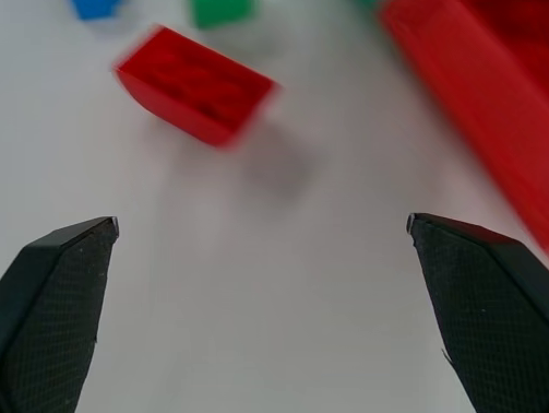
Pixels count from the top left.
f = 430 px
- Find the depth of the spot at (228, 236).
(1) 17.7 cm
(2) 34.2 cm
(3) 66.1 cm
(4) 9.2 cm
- 1
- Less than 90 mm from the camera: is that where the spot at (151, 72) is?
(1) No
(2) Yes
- 1
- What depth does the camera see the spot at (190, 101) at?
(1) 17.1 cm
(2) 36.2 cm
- 1
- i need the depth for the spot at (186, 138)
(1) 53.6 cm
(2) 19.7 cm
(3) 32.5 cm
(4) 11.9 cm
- 2
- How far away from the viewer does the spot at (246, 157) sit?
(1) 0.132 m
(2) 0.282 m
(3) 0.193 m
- 3
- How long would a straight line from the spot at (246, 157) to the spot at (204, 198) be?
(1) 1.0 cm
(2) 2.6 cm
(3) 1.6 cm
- 2
